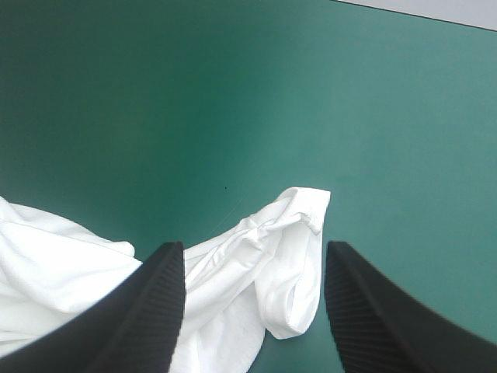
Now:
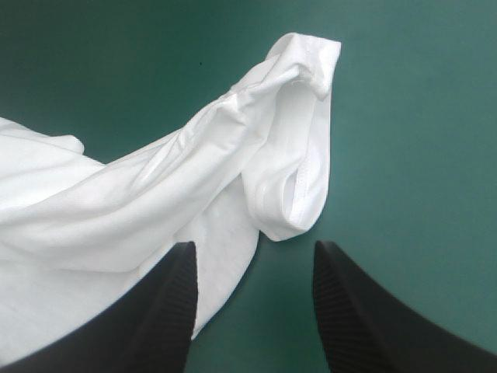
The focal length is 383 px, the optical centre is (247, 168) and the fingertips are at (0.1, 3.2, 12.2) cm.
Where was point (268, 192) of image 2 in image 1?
[275, 300]
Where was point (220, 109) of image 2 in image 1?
[245, 239]
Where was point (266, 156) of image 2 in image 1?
[274, 269]
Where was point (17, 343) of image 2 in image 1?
out of view
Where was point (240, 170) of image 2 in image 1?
[253, 279]
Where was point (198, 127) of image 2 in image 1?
[228, 250]
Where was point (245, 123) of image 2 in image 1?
[262, 249]
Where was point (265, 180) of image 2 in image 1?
[272, 290]
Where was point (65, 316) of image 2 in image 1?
out of view
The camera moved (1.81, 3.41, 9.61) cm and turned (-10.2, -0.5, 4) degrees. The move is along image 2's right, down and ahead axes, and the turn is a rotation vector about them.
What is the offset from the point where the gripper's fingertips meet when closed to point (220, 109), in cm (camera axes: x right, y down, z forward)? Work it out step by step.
Match in image 1: (245, 239)
Lens distortion: small
Without the rotation = (245, 239) rotated by (10.2, 0.5, -4) degrees = (251, 170)
Disparity in y = 170 - 109 = 61 px
Pixels from centre = 170 - 168 = 2 px
Depth = (focal length * move down - pixels from centre * move ahead) / disparity = (383 * 3.41 - 2 * 9.61) / 61 = (1306.03 - 19.22) / 61 = 1286.81 / 61 = 21.1 cm
Right of the camera = (x - centre x) * depth / focal length = (220 - 247) * 21.1 / 383 = -1.5 cm
Down from the camera = (y - centre y) * depth / focal length = (109 - 168) * 21.1 / 383 = -3.3 cm
From the fingertips = (right, down, depth) - fingertips = (-1.5, -3.3, 21.1) - (0.1, 3.2, 12.2) = (-1.6, -6.5, 8.9) cm
Between the fingers? no
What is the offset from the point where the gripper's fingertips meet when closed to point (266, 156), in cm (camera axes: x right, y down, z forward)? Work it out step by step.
Match in image 1: (274, 269)
Lens distortion: small
Without the rotation = (274, 269) rotated by (10.2, 0.5, -4) degrees = (281, 197)
Disparity in y = 197 - 156 = 41 px
Pixels from centre = 197 - 168 = 29 px
Depth = (focal length * move down - pixels from centre * move ahead) / disparity = (383 * 3.41 - 29 * 9.61) / 41 = (1306.03 - 278.69) / 41 = 1027.34 / 41 = 25.1 cm
Right of the camera = (x - centre x) * depth / focal length = (266 - 247) * 25.1 / 383 = 1.2 cm
Down from the camera = (y - centre y) * depth / focal length = (156 - 168) * 25.1 / 383 = -0.8 cm
From the fingertips = (right, down, depth) - fingertips = (1.2, -0.8, 25.1) - (0.1, 3.2, 12.2) = (1.1, -4.0, 12.9) cm
Between the fingers? no
